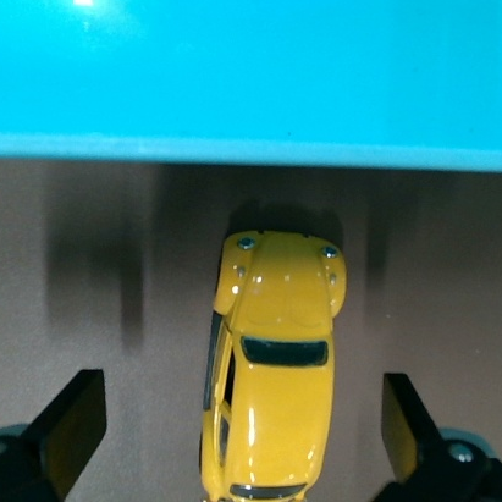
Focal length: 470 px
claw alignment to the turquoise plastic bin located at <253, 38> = right by 0.1 cm; up by 12.4 cm
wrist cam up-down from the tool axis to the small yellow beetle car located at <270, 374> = up by 0.4 cm
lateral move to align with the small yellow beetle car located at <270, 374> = right by 0.8 cm
